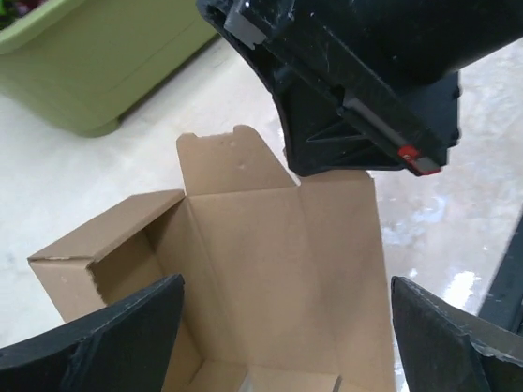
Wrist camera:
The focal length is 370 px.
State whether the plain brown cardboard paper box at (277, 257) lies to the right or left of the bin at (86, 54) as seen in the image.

Right

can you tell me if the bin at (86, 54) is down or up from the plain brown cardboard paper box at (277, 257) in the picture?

Up

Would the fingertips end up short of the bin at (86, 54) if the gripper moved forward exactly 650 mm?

No

